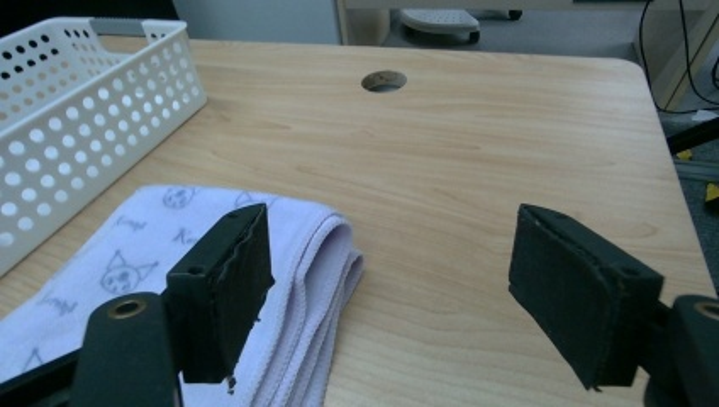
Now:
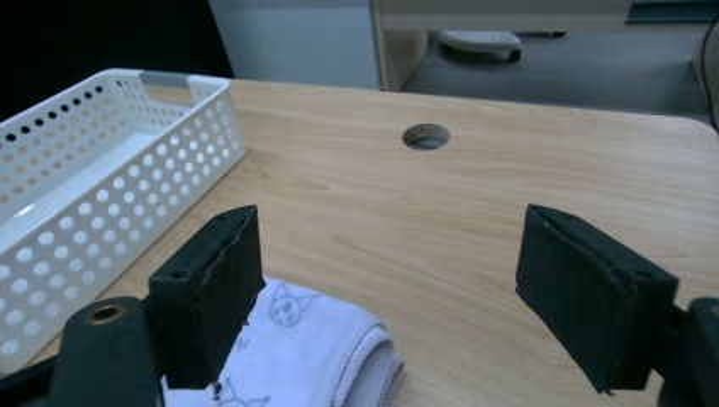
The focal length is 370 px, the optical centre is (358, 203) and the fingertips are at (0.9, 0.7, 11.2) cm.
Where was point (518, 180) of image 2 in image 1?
[470, 113]
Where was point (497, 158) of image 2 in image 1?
[451, 96]
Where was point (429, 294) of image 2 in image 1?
[387, 206]
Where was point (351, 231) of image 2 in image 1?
[313, 161]
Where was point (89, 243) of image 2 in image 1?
[41, 174]
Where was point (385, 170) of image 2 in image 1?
[345, 110]
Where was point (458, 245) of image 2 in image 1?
[414, 166]
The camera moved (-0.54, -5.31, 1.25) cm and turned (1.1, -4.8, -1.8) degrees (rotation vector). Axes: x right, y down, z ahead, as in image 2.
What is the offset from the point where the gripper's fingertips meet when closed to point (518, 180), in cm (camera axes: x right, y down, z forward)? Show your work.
Same point in image 1: (470, 113)
Lens distortion: small
Without the rotation = (470, 113) rotated by (-1.1, 4.8, 1.8) degrees = (507, 122)
Disparity in y = 122 − 180 = -58 px
Pixels from centre = 122 − 203 = -81 px
Depth = (focal length × move down − pixels from centre × move ahead) ÷ disparity = (370 × (-5.31) − (-81) × 1.25) ÷ (-58) = (-1964.7 − (-101.25)) ÷ (-58) = -1863.45 ÷ (-58) = 32.1 cm
Right of the camera = (x − centre x) × depth ÷ focal length = (518 − 358) × 32.1 ÷ 370 = 13.9 cm
Down from the camera = (y − centre y) × depth ÷ focal length = (180 − 203) × 32.1 ÷ 370 = -2.0 cm
From the fingertips = (right, down, depth) − fingertips = (13.9, -2.0, 32.1) − (0.9, 0.7, 11.2) = (13.0, -2.7, 20.9) cm
If I closed now, would that point be between the fingertips? no
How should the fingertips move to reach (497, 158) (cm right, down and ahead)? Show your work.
Same point in image 1: (451, 96)
Lens distortion: small
Without the rotation = (451, 96) rotated by (-1.1, 4.8, 1.8) degrees = (487, 105)
Disparity in y = 105 − 158 = -53 px
Pixels from centre = 105 − 203 = -98 px
Depth = (focal length × move down − pixels from centre × move ahead) ÷ disparity = (370 × (-5.31) − (-98) × 1.25) ÷ (-53) = (-1964.7 − (-122.5)) ÷ (-53) = -1842.2 ÷ (-53) = 34.8 cm
Right of the camera = (x − centre x) × depth ÷ focal length = (497 − 358) × 34.8 ÷ 370 = 13.1 cm
Down from the camera = (y − centre y) × depth ÷ focal length = (158 − 203) × 34.8 ÷ 370 = -4.2 cm
From the fingertips = (right, down, depth) − fingertips = (13.1, -4.2, 34.8) − (0.9, 0.7, 11.2) = (12.2, -4.9, 23.6) cm
If I closed now, would that point be between the fingertips? no
